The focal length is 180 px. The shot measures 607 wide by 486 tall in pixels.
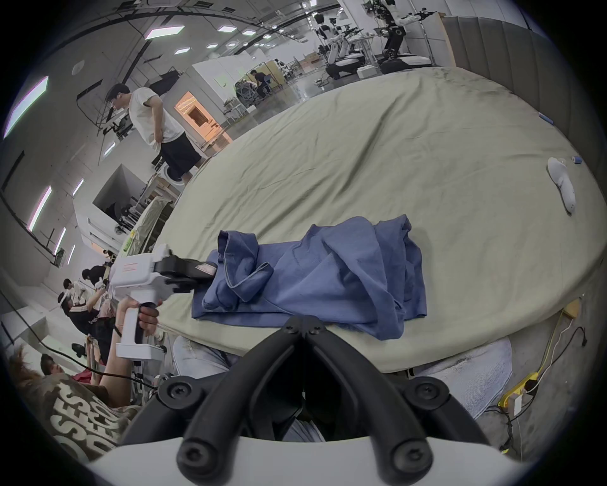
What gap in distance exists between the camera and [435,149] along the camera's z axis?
0.256 meters

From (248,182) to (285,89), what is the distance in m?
6.318

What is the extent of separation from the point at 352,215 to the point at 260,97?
23.724ft

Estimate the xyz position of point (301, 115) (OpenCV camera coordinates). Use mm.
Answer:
(-9, -578, 678)

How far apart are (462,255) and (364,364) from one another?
19.8cm

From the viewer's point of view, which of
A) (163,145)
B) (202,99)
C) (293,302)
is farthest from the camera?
(202,99)

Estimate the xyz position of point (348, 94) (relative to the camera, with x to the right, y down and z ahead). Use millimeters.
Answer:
(198, -653, 598)

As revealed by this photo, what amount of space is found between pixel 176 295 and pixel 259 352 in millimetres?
497

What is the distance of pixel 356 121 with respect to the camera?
0.430m

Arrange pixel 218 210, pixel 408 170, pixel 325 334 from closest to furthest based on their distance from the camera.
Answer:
pixel 325 334 → pixel 408 170 → pixel 218 210

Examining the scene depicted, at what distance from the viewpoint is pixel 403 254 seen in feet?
0.574

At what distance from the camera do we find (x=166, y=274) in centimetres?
25.3

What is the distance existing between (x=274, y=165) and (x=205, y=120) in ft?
27.473

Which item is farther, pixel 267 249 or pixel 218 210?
pixel 218 210

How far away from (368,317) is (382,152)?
314 mm

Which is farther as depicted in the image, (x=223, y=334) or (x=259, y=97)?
(x=259, y=97)

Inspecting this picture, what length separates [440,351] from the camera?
135 millimetres

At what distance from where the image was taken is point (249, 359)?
66 mm

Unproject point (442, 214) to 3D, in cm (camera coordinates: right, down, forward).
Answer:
(19.3, -4.0, 19.9)

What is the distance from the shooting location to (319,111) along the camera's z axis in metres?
0.606

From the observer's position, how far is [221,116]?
549.5 cm

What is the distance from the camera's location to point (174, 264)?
261mm

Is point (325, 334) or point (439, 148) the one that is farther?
point (439, 148)
